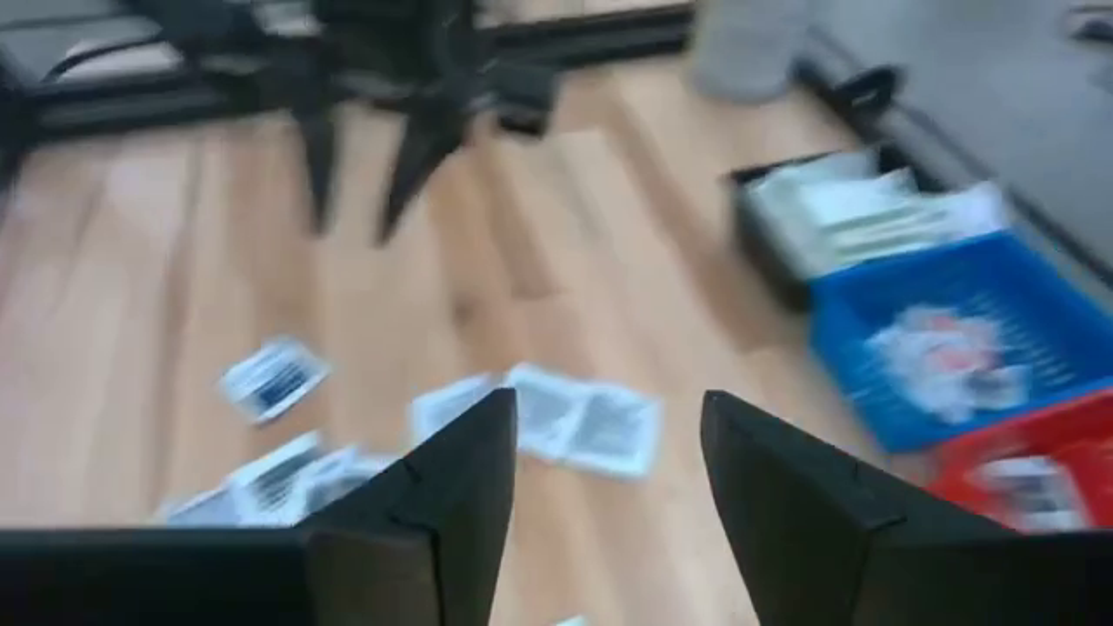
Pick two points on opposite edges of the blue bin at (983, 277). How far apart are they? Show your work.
Physical span ≈ 15.3 cm
Edge pixels: (831, 376), (1078, 294)
Span in the image = √((1078 − 831)² + (376 − 294)²) = 260 px
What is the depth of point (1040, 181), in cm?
185.2
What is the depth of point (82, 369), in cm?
35.7
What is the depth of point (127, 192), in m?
0.459
